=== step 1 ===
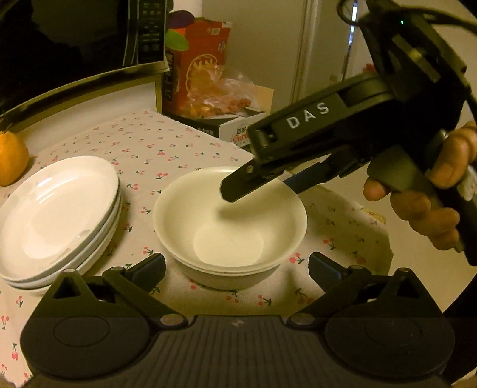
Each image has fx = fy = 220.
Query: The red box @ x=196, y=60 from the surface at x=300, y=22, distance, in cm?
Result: around 36.0 centimeters
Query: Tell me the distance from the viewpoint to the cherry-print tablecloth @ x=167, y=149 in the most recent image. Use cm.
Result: around 33.3 centimeters
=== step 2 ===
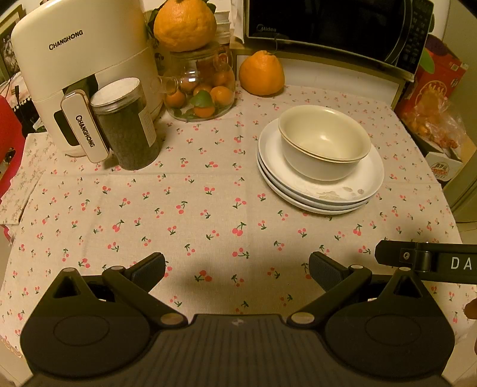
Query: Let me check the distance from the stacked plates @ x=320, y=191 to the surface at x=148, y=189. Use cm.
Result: around 21.7 centimeters
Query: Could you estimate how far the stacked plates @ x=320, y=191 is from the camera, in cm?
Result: around 24.8 centimeters
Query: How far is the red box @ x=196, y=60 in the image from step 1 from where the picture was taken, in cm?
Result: around 60.6 centimeters
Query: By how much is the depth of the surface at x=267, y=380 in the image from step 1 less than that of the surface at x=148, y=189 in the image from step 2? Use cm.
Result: 23.9 centimeters
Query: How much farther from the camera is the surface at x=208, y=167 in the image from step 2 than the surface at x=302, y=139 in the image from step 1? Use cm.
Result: 19.3 centimeters
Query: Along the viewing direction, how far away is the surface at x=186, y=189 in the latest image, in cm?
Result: around 27.5 centimeters
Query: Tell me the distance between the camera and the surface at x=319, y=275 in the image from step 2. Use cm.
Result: around 11.5 centimeters
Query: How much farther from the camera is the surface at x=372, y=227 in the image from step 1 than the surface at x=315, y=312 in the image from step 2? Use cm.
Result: 16.7 centimeters
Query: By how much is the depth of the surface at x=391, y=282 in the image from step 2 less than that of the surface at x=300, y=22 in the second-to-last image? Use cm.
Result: 43.8 centimeters
